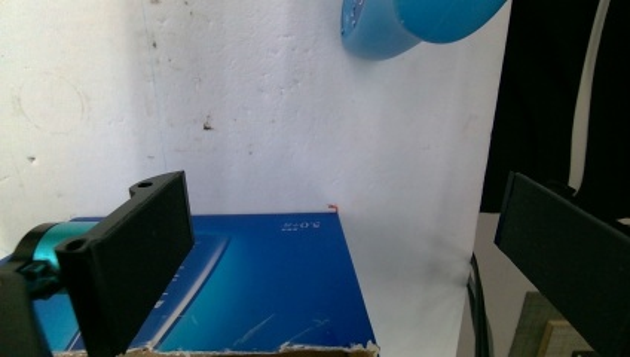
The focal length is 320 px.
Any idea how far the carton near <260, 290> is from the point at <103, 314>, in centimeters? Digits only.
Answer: 13.7
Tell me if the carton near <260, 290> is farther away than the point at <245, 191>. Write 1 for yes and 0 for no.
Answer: 0
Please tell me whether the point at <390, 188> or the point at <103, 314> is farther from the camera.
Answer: point at <390, 188>
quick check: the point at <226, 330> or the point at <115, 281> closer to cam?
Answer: point at <115, 281>
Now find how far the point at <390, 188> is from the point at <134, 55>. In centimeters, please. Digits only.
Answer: 24.9
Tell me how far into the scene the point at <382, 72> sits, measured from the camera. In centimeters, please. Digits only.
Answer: 27.6
